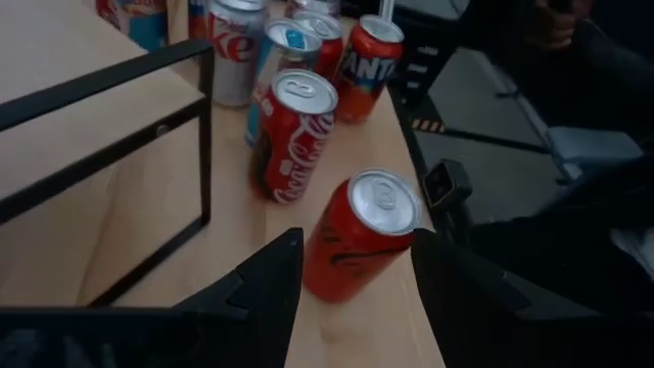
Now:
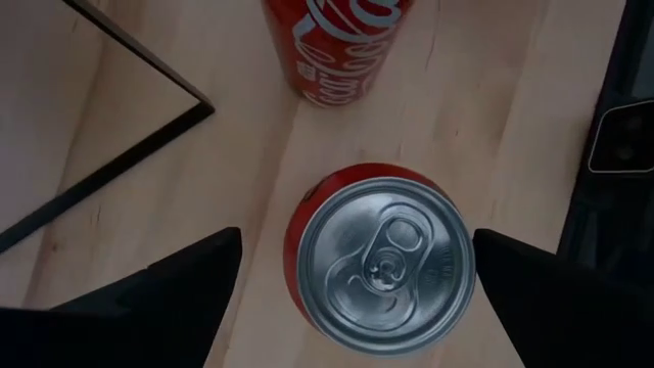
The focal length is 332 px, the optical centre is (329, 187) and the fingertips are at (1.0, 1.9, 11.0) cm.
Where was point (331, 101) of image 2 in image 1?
[290, 195]
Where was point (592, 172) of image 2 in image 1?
[432, 206]
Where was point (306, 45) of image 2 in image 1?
[295, 144]
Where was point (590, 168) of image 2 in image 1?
[430, 204]
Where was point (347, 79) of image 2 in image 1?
[306, 169]
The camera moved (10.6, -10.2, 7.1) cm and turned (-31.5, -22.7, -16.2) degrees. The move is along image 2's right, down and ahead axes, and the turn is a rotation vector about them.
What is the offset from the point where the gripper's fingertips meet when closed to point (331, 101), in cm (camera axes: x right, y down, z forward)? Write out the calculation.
In image 1: (290, 195)
Lens distortion: small
With the camera's turn undone = (290, 195) rotated by (31.5, 22.7, 16.2) degrees = (461, -2)
Disparity in x = 461 − 331 = 130 px
Pixels from centre = 461 − 329 = 132 px
Depth = (focal length × move right − pixels from centre × move ahead) / disparity = (332 × 10.6 − 132 × 7.1) / 130 = (3519.2 − 937.2) / 130 = 2582 / 130 = 19.9 cm
Right of the camera = (x − centre x) × depth / focal length = (331 − 329) × 19.9 / 332 = 0.1 cm
Down from the camera = (y − centre y) × depth / focal length = (101 − 187) × 19.9 / 332 = -5.2 cm
From the fingertips = (right, down, depth) − fingertips = (0.1, -5.2, 19.9) − (1.0, 1.9, 11.0) = (-0.9, -7.1, 8.9) cm
Between the fingers? no
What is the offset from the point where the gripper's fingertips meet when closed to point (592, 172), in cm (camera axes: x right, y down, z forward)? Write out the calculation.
In image 1: (432, 206)
Lens distortion: small
With the camera's turn undone = (432, 206) rotated by (31.5, 22.7, 16.2) degrees = (651, 54)
Disparity in y = 54 − 172 = -118 px
Pixels from centre = 54 − 187 = -133 px
Depth = (focal length × move down − pixels from centre × move ahead) / disparity = (332 × (-10.2) − (-133) × 7.1) / (-118) = (-3386.4 − (-944.3)) / (-118) = -2442.1 / (-118) = 20.7 cm
Right of the camera ≈ 16.6 cm
Down from the camera ≈ -0.9 cm
From the fingertips = (right, down, depth) − fingertips = (16.6, -0.9, 20.7) − (1.0, 1.9, 11.0) = (15.6, -2.8, 9.7) cm
Between the fingers? no
